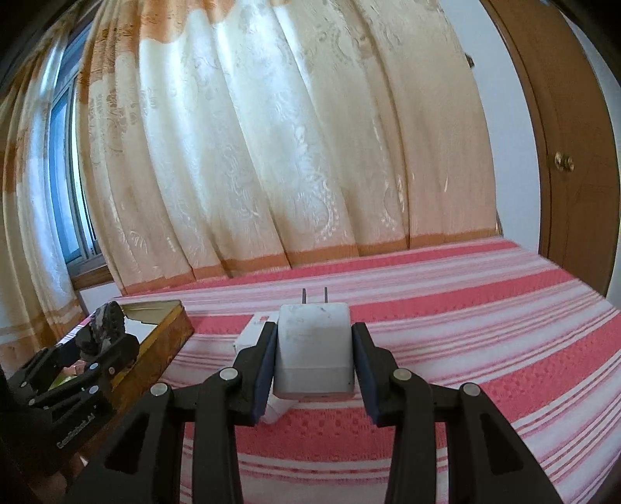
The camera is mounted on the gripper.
**Question:** What is the Euclidean distance between the white charger at (313, 349) and the striped bedspread at (485, 322)?
**Answer:** 0.241 m.

**Question:** What is the Euclidean distance between the spot at (146, 236) and the spot at (392, 229)?
**Answer:** 0.605 m.

**Question:** What is the Euclidean distance between the spot at (362, 117) and the spot at (250, 259)?
**Answer:** 0.382 m.

**Question:** What is the Euclidean distance between the spot at (495, 316) and the spot at (406, 307)?
**Answer:** 0.124 m.

**Question:** Order the spot at (250, 259) and the white charger at (313, 349) by distance to the camera: which is closest?
**Answer:** The white charger at (313, 349).

**Question:** Please tell me the depth of the striped bedspread at (485, 322) as seen from the camera.
**Answer:** 0.226 m.

**Question:** Could you check if the spot at (495, 316) is closer to the camera than 0.4 m? Reply YES or NO.
**Answer:** YES.

